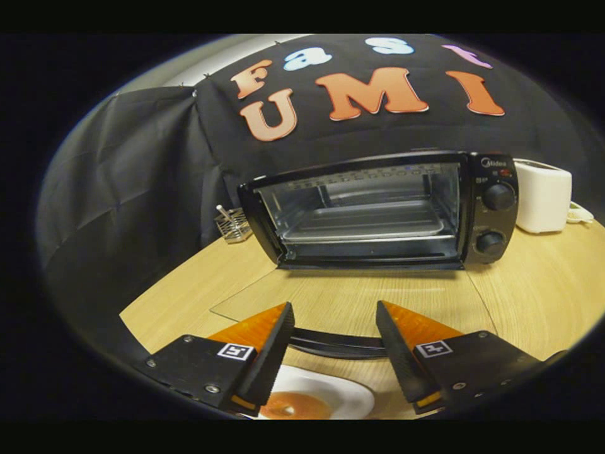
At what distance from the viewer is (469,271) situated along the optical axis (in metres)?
0.242

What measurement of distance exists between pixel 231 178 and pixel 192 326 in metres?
1.017

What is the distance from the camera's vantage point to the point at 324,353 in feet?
0.614

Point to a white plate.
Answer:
(351, 396)

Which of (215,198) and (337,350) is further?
(215,198)

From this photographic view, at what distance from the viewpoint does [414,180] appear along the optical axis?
1.355ft

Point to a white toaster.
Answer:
(543, 195)

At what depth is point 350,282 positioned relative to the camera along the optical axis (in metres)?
0.324

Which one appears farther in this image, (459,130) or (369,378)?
(459,130)

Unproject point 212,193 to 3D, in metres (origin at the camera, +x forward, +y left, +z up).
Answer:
(1.121, 0.537, 0.227)

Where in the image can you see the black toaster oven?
(379, 208)

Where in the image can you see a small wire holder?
[232,223]

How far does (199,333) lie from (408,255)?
0.388 metres

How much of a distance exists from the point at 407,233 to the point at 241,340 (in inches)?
10.41

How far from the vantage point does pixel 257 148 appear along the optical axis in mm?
957

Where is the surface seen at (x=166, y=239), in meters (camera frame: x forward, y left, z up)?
(0.940, 0.747, -0.064)

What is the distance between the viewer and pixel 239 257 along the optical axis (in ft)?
1.863

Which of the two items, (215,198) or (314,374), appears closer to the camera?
(314,374)

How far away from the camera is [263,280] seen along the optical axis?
1.350 ft

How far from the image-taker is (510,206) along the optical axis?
15.3 centimetres

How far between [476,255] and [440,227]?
2.90 inches
